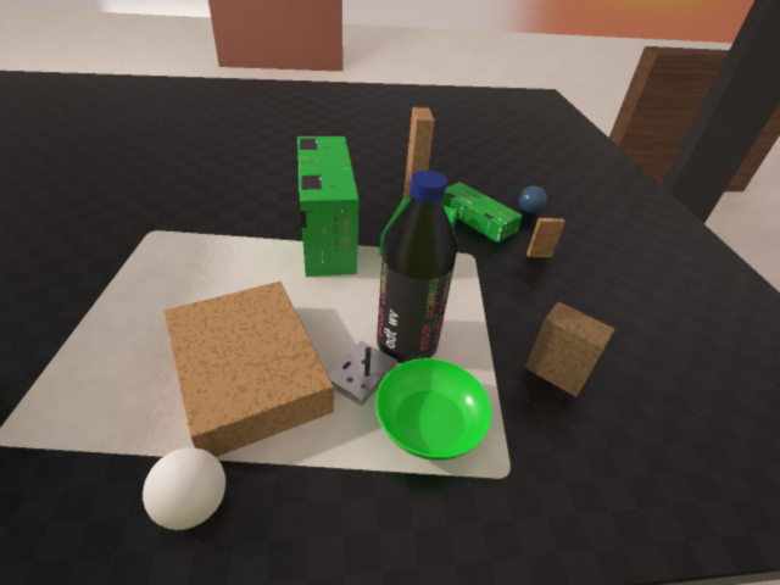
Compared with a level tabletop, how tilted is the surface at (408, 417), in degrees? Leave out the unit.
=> 0
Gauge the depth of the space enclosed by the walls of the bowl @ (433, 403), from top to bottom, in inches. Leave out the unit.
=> 1.0
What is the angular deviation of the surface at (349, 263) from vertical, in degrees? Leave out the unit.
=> 0
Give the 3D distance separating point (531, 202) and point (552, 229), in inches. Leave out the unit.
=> 4.1
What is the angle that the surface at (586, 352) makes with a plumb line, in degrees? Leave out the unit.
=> 0
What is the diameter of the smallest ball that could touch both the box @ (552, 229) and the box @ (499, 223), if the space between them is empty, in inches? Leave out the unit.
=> 1.7
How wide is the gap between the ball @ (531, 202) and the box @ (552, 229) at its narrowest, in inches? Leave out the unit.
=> 3.6
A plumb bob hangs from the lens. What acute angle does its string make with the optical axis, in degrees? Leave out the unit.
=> 48
